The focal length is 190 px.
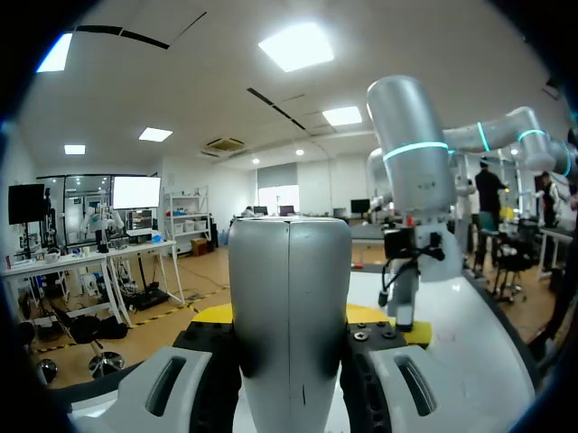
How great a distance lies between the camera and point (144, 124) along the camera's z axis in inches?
86.34

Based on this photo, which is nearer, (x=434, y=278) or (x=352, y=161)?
(x=434, y=278)

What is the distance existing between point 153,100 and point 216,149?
2.473 metres

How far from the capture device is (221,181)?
207.76 inches

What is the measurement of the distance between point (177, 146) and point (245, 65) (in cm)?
289.9

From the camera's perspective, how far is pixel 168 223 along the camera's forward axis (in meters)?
3.968

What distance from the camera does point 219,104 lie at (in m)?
2.277

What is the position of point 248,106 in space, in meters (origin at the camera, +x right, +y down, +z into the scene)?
(-0.686, -1.792, 2.497)

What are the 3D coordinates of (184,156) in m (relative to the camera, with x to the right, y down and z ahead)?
(-2.884, -1.773, 4.272)

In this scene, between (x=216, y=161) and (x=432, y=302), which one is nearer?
(x=432, y=302)

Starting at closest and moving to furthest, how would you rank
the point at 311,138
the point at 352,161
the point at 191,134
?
the point at 191,134
the point at 311,138
the point at 352,161

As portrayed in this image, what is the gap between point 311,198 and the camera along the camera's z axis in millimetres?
5233

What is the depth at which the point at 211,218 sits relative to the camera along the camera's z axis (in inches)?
198.06

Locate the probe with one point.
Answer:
(289, 298)

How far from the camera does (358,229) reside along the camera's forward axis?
2064 millimetres

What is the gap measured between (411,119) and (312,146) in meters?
4.480

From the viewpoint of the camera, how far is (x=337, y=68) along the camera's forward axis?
5.383 ft

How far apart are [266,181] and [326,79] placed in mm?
3958
